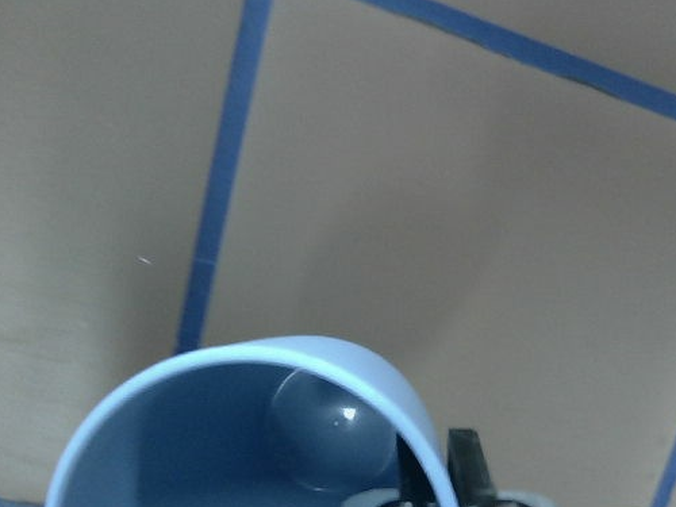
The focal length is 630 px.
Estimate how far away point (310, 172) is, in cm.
23.9
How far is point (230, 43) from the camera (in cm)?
22.1
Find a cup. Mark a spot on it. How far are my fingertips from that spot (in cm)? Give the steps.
Where the fingertips would meet: at (439, 470), depth ≈ 15.9 cm
Cup: at (225, 440), depth ≈ 18.6 cm
Ahead = object depth - fingertip depth = 18.6 - 15.9 = 2.7 cm
Right of the fingertips ≈ -6.1 cm
Down from the fingertips ≈ -0.2 cm
Straight-line distance = √(ahead² + right² + down²) = √(2.7² + (-6.1)² + (-0.2)²) = 6.7 cm
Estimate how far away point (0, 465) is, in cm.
24.4
